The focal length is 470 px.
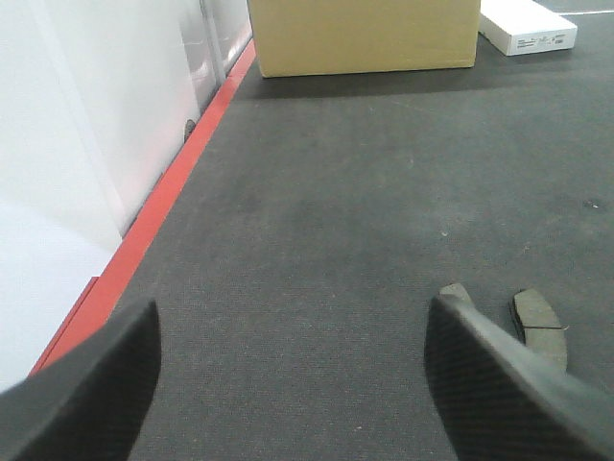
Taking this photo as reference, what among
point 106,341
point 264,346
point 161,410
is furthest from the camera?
point 264,346

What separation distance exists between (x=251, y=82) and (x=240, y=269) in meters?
0.611

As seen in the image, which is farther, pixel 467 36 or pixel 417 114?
pixel 467 36

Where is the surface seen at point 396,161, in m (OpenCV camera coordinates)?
(0.150, -0.071, 0.706)

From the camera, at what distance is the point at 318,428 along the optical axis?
384mm

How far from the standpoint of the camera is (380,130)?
2.610 ft

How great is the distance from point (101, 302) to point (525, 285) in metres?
0.452

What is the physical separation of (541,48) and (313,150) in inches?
22.63

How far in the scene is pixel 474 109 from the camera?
0.817 m

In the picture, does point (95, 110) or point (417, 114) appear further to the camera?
point (417, 114)

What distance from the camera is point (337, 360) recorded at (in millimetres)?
432

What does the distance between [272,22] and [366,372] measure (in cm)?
76.5

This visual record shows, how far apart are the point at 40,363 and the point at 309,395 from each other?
264mm

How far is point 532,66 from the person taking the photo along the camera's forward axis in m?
0.935

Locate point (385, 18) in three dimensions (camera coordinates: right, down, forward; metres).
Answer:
(0.175, -0.372, 0.933)

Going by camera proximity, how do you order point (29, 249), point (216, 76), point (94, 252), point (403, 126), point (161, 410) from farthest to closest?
point (216, 76), point (403, 126), point (94, 252), point (29, 249), point (161, 410)

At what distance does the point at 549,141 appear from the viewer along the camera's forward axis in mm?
700

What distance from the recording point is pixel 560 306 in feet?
1.488

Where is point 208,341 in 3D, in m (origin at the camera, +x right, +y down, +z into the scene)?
(-0.085, 0.129, 0.467)

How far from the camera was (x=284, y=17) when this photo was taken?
960 mm

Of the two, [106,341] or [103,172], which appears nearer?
[106,341]

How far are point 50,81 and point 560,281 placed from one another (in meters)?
0.576

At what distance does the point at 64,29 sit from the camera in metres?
0.554
